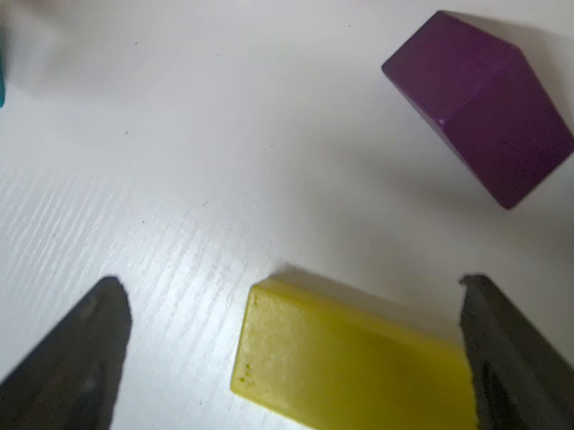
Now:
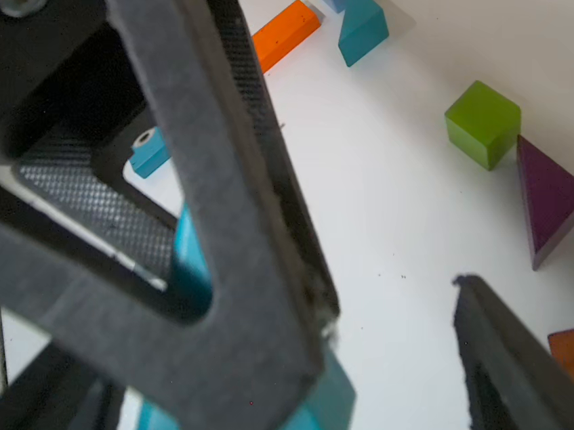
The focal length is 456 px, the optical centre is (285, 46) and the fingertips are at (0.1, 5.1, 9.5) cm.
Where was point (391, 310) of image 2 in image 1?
[159, 8]
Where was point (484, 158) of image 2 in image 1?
out of view
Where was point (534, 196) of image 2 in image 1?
out of view
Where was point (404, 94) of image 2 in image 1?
out of view
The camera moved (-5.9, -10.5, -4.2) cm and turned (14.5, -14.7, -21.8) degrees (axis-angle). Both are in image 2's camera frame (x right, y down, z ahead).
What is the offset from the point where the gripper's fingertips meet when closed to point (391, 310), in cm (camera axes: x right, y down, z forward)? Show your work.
In image 1: (159, 8)
Lens distortion: small, but non-square pixels can throw off triangulation
Estimated depth ≈ 24.3 cm
Right of the camera ≈ 5.6 cm
Down from the camera ≈ 13.2 cm
Offset = (right, down, depth) - fingertips = (5.6, 13.2, 24.3) - (0.1, 5.1, 9.5) = (5.5, 8.1, 14.8) cm
Between the fingers? no
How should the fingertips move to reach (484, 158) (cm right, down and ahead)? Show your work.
In image 1: out of view, so can't triangulate
Estimated depth ≈ 26.1 cm
Right of the camera ≈ 11.3 cm
Down from the camera ≈ 6.0 cm
Offset = (right, down, depth) - fingertips = (11.3, 6.0, 26.1) - (0.1, 5.1, 9.5) = (11.2, 0.9, 16.6) cm
Between the fingers? no
